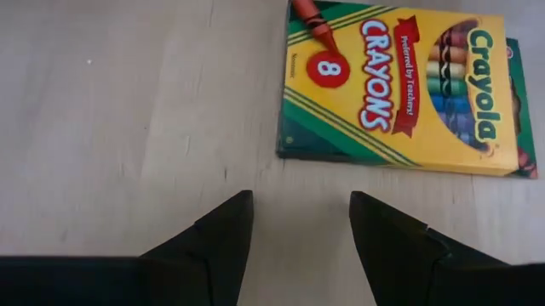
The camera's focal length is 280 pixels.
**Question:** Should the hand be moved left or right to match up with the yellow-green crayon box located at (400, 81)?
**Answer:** Right.

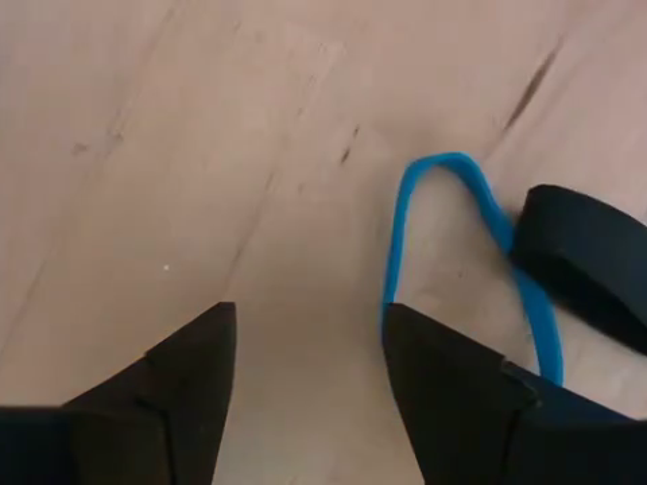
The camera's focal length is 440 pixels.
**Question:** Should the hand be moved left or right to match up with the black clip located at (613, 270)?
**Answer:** Right.

